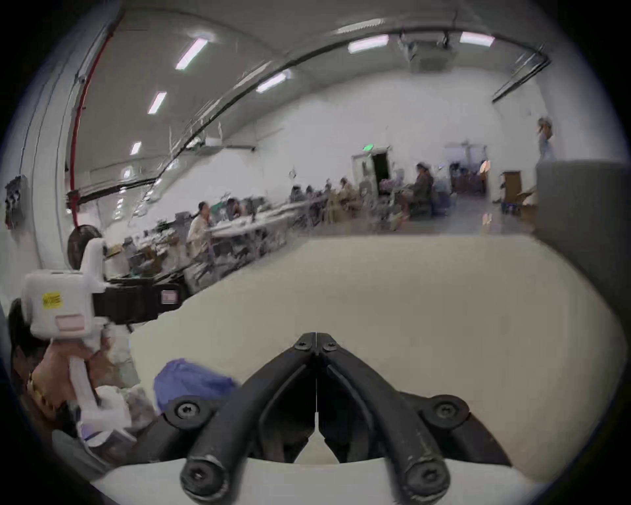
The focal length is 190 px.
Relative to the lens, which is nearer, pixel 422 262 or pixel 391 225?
pixel 422 262

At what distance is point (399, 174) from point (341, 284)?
6.55 m

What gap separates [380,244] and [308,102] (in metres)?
8.02

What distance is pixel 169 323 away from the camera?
25.48 inches

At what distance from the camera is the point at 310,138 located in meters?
6.83

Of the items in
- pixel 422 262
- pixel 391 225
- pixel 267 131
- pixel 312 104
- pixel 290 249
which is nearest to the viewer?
pixel 422 262

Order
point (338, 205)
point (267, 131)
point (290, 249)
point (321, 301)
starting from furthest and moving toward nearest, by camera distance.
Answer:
point (267, 131), point (338, 205), point (290, 249), point (321, 301)

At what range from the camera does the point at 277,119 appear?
7008 mm

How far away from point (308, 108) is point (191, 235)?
7238 millimetres

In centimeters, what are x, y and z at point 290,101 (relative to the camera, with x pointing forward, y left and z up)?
(642.7, 110.5, 666.7)

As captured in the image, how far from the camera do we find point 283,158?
7673mm

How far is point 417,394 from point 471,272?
603mm

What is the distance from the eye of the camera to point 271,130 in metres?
7.34

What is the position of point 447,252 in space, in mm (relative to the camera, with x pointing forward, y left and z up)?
(837, -707, 2)

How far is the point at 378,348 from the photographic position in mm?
411

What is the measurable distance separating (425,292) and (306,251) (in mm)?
875

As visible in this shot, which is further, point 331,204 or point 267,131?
point 267,131

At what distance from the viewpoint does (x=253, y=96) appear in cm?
533.6

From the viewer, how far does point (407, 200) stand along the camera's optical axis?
3814mm

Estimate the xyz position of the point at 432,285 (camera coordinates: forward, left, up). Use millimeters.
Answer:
(602, -435, -123)

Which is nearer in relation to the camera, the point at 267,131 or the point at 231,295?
the point at 231,295

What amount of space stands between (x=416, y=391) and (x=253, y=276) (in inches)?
38.34

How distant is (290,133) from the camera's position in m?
7.08
